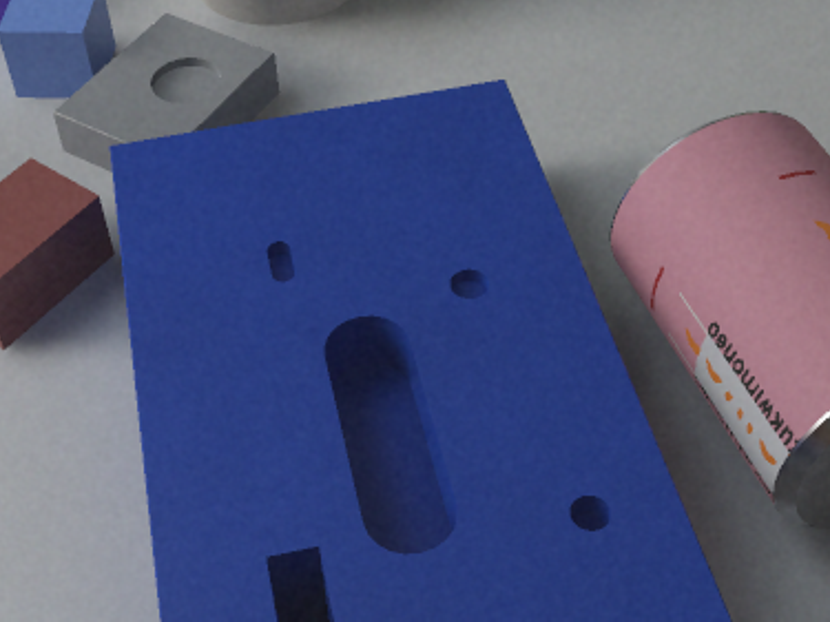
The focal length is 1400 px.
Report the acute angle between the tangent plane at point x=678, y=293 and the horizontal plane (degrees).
73°

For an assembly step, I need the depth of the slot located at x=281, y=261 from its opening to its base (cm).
0.6 centimetres

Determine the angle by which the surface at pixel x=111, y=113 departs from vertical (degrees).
90°

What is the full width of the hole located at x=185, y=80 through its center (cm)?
2.7 centimetres

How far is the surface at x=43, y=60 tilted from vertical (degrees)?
0°

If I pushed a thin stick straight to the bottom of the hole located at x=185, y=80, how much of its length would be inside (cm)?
0.4 centimetres

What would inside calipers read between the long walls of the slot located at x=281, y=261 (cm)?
0.7 centimetres

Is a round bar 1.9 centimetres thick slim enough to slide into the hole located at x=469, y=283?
nope

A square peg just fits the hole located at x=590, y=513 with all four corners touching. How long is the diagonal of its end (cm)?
1.1 centimetres

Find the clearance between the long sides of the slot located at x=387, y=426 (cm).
2.5 centimetres

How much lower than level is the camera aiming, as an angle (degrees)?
50°

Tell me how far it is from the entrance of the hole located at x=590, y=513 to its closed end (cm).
0.9 centimetres

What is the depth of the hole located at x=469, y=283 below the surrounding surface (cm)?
0.5 centimetres

